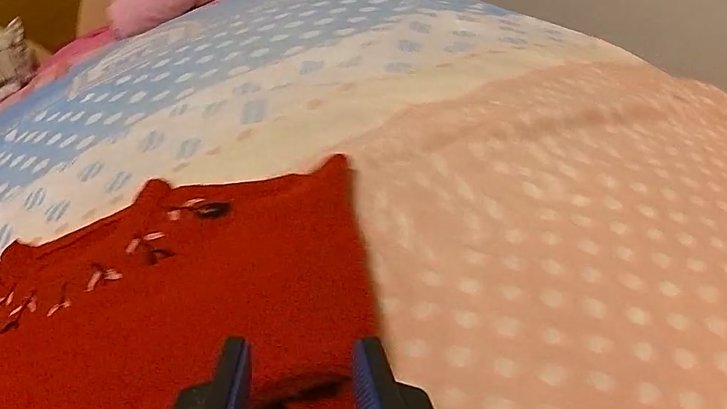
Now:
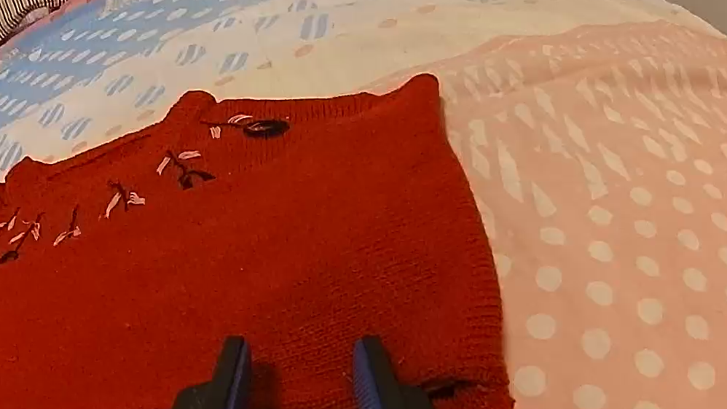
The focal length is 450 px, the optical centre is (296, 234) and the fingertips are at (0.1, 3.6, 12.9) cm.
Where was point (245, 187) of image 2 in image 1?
[198, 260]
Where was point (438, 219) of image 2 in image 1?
[336, 277]
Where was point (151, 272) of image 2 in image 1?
[128, 333]
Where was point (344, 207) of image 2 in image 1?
[268, 274]
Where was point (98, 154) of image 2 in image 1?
[78, 236]
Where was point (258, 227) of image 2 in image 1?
[209, 293]
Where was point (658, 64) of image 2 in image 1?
[550, 112]
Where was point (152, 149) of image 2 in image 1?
[123, 232]
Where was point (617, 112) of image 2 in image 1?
[504, 163]
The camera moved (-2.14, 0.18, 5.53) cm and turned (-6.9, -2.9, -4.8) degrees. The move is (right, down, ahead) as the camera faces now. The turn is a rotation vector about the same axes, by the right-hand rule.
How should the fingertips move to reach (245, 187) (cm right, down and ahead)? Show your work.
Match in image 1: (198, 260)
Lens distortion: too large to triangulate
Depth by eye ≈ 20.3 cm
Right of the camera = (x − centre x) × depth / focal length = (245 − 296) × 20.3 / 450 = -2.3 cm
Down from the camera = (y − centre y) × depth / focal length = (187 − 234) × 20.3 / 450 = -2.1 cm
From the fingertips = (right, down, depth) − fingertips = (-2.3, -2.1, 20.3) − (0.1, 3.6, 12.9) = (-2.4, -5.7, 7.4) cm
Is that point where the fingertips would close? no
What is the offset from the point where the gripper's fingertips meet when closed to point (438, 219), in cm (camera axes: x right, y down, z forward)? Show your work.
Match in image 1: (336, 277)
Lens distortion: small
Without the rotation = (336, 277) rotated by (6.9, 2.9, 4.8) degrees = (357, 227)
Disparity in x = 357 − 438 = -81 px
Pixels from centre = 357 − 296 = 61 px
Depth = (focal length × move right − pixels from centre × move ahead) / disparity = (450 × (-2.14) − 61 × 5.53) / (-81) = (-963 − 337.33) / (-81) = -1300.33 / (-81) = 16.1 cm
Right of the camera ≈ 5.2 cm
Down from the camera ≈ -0.6 cm
From the fingertips = (right, down, depth) − fingertips = (5.2, -0.6, 16.1) − (0.1, 3.6, 12.9) = (5.1, -4.2, 3.2) cm
Is that point where the fingertips would close? no
